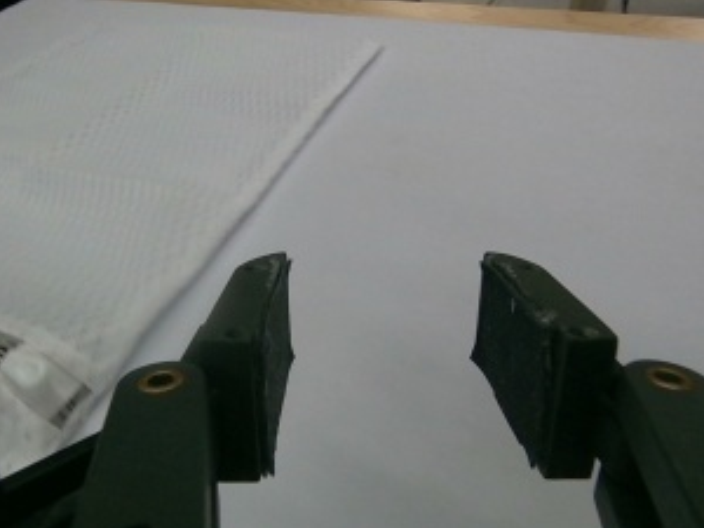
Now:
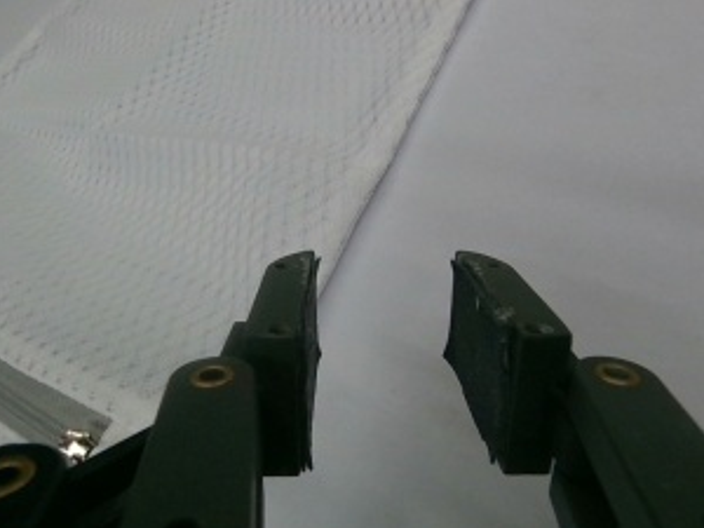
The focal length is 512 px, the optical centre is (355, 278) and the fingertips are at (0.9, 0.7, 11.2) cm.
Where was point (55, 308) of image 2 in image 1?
out of view
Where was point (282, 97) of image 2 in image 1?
[187, 154]
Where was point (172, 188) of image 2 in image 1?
[90, 209]
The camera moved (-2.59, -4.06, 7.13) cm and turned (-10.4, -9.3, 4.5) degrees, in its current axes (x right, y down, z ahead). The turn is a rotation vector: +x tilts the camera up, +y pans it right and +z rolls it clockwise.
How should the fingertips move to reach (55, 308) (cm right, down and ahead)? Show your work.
In image 1: out of view, so can't triangulate
Estimated depth: about 19.1 cm
Right of the camera = (x - centre x) * depth / focal length = (55 - 355) * 19.1 / 512 = -11.2 cm
Down from the camera = (y - centre y) * depth / focal length = (308 - 278) * 19.1 / 512 = 1.1 cm
From the fingertips = (right, down, depth) - fingertips = (-11.2, 1.1, 19.1) - (0.9, 0.7, 11.2) = (-12.1, 0.4, 7.9) cm
Between the fingers? no
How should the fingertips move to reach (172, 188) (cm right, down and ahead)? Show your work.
In image 1: (90, 209)
Lens distortion: small
With the camera's turn undone = (90, 209) rotated by (10.4, 9.3, -4.5) degrees = (173, 137)
Disparity in y = 137 - 188 = -51 px
Pixels from centre = 137 - 278 = -141 px
Depth = (focal length * move down - pixels from centre * move ahead) / disparity = (512 * (-4.06) - (-141) * 7.13) / (-51) = (-2078.72 - (-1005.33)) / (-51) = -1073.39 / (-51) = 21.0 cm
Right of the camera = (x - centre x) * depth / focal length = (172 - 355) * 21.0 / 512 = -7.5 cm
Down from the camera = (y - centre y) * depth / focal length = (188 - 278) * 21.0 / 512 = -3.7 cm
From the fingertips = (right, down, depth) - fingertips = (-7.5, -3.7, 21.0) - (0.9, 0.7, 11.2) = (-8.4, -4.4, 9.8) cm
Between the fingers? no
